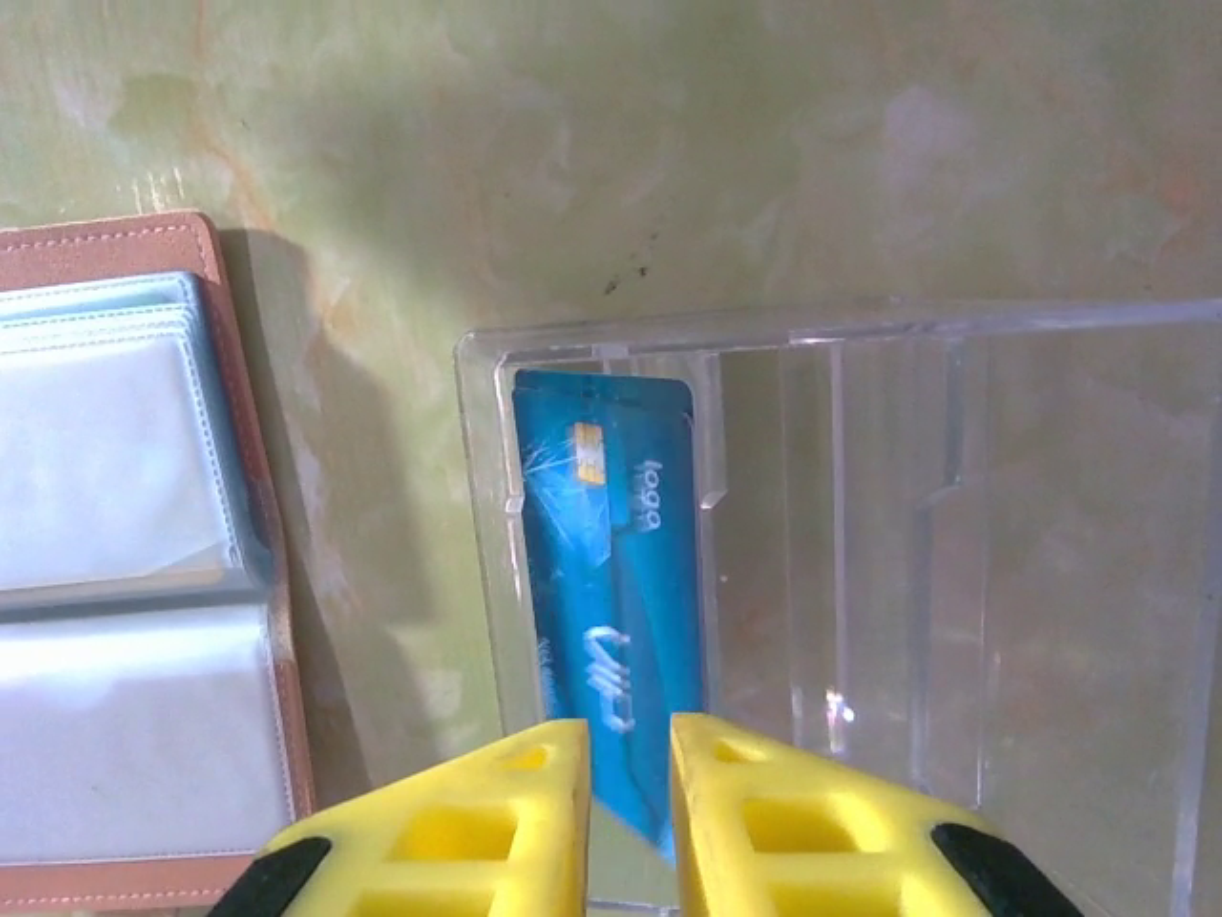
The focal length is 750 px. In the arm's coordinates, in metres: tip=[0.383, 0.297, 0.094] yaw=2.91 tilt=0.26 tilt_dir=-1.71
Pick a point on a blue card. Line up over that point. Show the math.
Blue card: at (610, 574)
Spot straight below the gripper: (633, 627)
Error right in the picture ≈ -0.004 m
Error up in the picture ≈ 0.009 m
Picture right, in the arm's axes = (cos(yaw), sin(yaw)) = (cos(2.91), sin(2.91)) = (-0.973, 0.230)
Picture up, in the arm's axes = (-sin(yaw), cos(yaw)) = (-0.230, -0.973)
Move = error right × picture right + error up × picture up = -0.004 × (-0.973, 0.230) + 0.009 × (-0.230, -0.973) = (0.002, -0.010) m
Target = tip + move = (0.383, 0.297) + (0.002, -0.010) = (0.385, 0.287) m
Length of the move = √(0.002² + (-0.010)²) = 0.010 m
Lined up already (within 0.02 m)? 0.010 < 0.02, so yes
